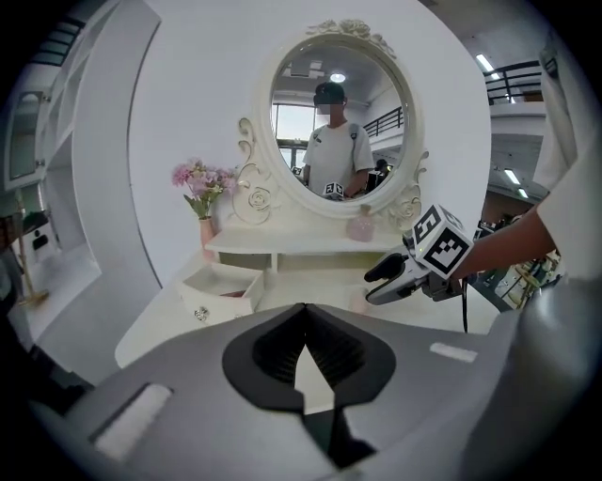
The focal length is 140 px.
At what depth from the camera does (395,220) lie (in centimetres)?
46.2

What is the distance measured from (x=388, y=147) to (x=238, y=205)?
4.753 metres

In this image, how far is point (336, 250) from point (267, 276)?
19.4 centimetres

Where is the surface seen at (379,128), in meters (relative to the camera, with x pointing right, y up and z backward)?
(2.396, 3.531, -3.519)

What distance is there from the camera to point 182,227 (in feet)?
1.401

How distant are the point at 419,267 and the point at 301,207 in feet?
1.083

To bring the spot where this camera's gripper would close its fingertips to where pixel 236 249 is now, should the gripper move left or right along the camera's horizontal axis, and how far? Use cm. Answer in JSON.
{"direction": "left", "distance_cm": 16.7}

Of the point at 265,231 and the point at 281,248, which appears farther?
the point at 265,231

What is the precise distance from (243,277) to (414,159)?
63.0 centimetres

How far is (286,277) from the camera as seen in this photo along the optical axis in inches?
14.63

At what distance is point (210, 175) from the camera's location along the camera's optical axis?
286 millimetres

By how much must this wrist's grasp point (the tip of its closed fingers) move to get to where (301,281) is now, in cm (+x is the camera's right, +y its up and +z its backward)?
(-1.5, -5.8, -25.2)

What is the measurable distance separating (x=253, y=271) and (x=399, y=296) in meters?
0.288

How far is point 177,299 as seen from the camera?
0.828ft

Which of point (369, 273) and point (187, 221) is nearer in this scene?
point (369, 273)

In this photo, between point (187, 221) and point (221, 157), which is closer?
point (221, 157)

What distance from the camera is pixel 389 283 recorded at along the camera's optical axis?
0.694 feet

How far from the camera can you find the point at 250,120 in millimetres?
296

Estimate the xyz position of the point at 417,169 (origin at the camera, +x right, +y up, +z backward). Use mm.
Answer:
(390, 241, -385)

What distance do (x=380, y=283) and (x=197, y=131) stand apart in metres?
0.698

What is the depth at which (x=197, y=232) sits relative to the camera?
1.434 ft

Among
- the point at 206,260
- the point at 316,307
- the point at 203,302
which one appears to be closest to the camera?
the point at 316,307

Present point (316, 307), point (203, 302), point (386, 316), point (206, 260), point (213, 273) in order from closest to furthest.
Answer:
point (316, 307) → point (203, 302) → point (386, 316) → point (213, 273) → point (206, 260)

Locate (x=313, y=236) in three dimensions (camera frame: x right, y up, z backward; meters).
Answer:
(0.028, 0.008, -0.415)

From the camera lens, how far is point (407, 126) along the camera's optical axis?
1.122ft

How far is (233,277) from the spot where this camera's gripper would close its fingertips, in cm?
26.7

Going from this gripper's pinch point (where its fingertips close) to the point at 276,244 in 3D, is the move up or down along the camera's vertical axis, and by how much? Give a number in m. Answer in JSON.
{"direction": "up", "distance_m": 0.039}
